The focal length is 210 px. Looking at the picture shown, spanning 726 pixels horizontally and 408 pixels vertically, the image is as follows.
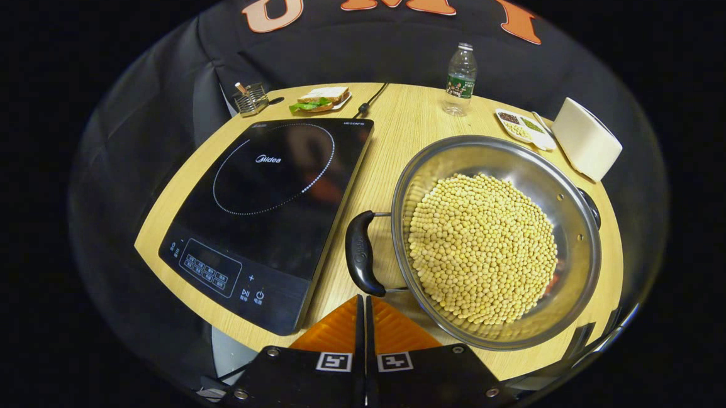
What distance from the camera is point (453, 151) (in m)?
0.239

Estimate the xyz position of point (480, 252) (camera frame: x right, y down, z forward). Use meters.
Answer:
(0.133, 0.061, 0.195)

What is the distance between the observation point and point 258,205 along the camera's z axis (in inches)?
8.46

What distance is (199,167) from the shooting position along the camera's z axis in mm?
361

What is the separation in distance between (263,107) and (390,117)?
1.300 feet

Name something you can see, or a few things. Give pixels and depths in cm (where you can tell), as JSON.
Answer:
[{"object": "pot", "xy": [493, 245], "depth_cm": 19.7}, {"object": "sandwich", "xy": [322, 99], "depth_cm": 39.8}, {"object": "bench", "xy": [392, 138], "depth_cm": 35.1}, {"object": "white canister", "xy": [586, 138]}, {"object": "cooktop", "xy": [273, 214], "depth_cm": 20.7}, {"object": "bottle", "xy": [460, 78], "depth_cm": 31.1}]

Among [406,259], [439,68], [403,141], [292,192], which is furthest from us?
[439,68]

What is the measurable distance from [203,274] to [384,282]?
0.213 metres

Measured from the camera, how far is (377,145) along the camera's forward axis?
341 mm

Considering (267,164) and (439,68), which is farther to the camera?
(439,68)

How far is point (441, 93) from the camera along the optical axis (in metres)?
0.500

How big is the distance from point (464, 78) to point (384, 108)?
0.211 m

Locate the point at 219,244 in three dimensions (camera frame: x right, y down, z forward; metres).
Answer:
(-0.168, 0.052, 0.188)

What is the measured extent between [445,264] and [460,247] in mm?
30

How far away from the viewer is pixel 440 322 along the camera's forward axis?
0.116 meters

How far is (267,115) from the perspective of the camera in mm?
467

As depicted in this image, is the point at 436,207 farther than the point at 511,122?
No

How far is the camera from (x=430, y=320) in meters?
0.169
